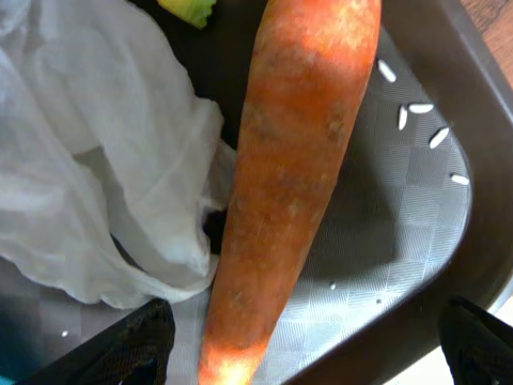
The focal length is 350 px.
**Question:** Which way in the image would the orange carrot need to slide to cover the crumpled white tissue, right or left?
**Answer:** Left

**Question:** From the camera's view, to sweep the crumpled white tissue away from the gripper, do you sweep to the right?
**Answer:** No

